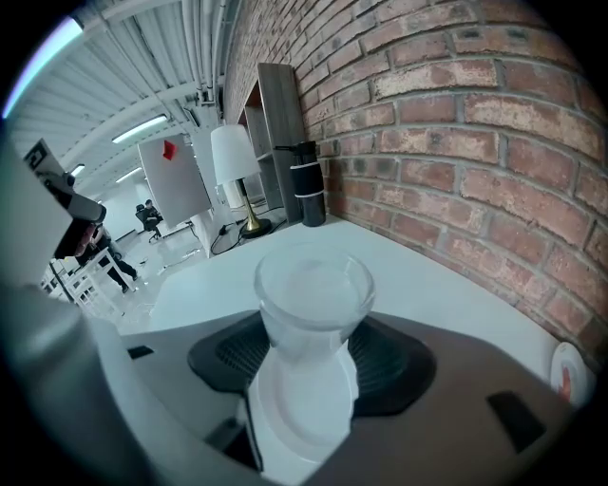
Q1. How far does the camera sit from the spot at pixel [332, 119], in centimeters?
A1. The spot at pixel [332, 119] sits about 32.7 centimeters away.

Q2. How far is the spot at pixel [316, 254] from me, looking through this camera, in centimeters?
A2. Estimated at 8.0 centimeters.

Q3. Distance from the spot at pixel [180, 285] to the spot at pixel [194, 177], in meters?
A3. ~1.427 meters

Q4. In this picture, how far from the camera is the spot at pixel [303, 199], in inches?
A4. Somewhere near 16.2 inches.

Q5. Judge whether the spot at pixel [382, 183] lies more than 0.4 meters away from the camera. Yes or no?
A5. No

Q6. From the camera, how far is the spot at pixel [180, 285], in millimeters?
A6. Estimated at 302 millimeters.

